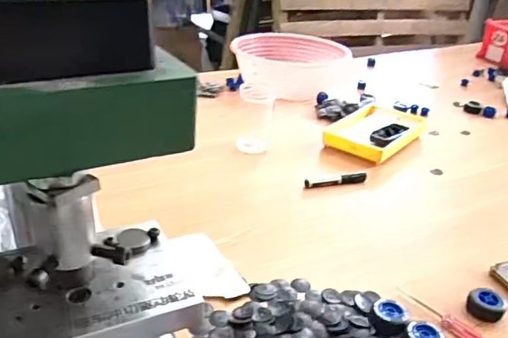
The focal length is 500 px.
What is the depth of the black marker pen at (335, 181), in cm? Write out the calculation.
Edge pixels: (304, 185), (366, 177)
Real span parallel to the image plane ≈ 12.9 cm
Span in pixels = sqrt((366 - 304)^2 + (185 - 177)^2) = 63 px
Depth = focal length * real span / span in pixels = 500 * 12.9 / 63 = 102.4 cm
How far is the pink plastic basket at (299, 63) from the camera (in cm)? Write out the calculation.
Edge pixels: (230, 49), (352, 55)
Real span parallel to the image plane ≈ 36.4 cm
Span in pixels = sqrt((352 - 230)^2 + (55 - 49)^2) = 122 px
Depth = focal length * real span / span in pixels = 500 * 36.4 / 122 = 149.2 cm
